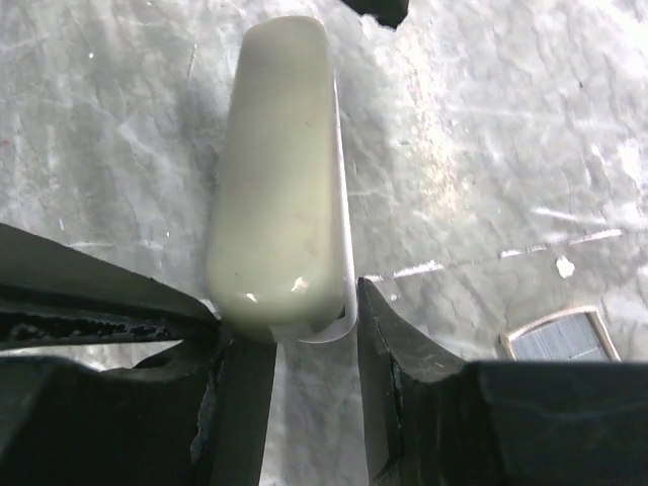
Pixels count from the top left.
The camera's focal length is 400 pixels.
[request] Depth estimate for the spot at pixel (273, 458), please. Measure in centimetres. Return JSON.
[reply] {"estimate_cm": 7.0}
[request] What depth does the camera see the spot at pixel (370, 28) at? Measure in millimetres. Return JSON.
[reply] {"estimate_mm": 158}
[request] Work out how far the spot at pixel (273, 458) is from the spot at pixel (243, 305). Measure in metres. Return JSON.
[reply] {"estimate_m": 0.029}
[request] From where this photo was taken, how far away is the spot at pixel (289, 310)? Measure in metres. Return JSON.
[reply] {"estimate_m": 0.083}
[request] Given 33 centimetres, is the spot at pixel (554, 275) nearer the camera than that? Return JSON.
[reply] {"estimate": true}
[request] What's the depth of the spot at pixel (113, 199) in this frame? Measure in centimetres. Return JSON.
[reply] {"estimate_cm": 17.4}
